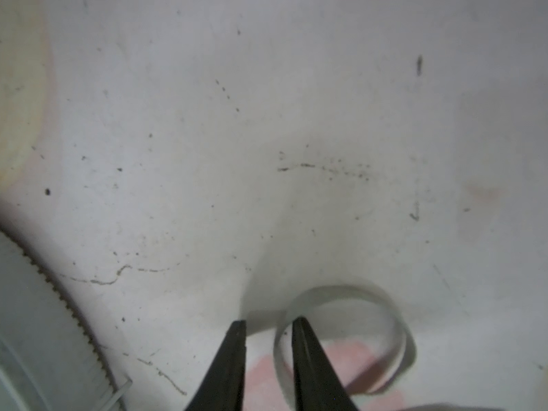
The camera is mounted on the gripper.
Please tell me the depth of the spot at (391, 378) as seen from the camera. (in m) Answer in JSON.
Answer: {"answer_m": 0.099}
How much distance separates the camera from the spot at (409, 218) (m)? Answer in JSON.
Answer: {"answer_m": 0.082}
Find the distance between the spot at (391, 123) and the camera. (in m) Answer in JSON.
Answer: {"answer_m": 0.075}
